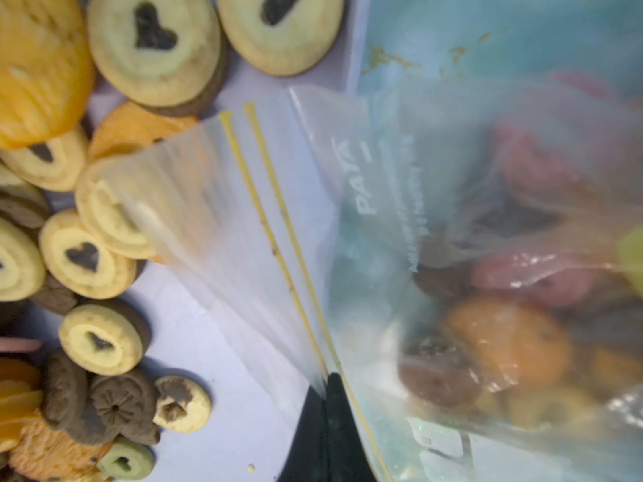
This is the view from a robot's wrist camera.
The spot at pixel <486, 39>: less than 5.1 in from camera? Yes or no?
yes
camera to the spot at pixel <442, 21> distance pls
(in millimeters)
It's roughly 76 mm from the lens.
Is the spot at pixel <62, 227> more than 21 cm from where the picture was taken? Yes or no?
no
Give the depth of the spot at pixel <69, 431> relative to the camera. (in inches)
I'd say 4.5 in.
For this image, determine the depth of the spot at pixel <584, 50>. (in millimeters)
About 79 mm from the camera.
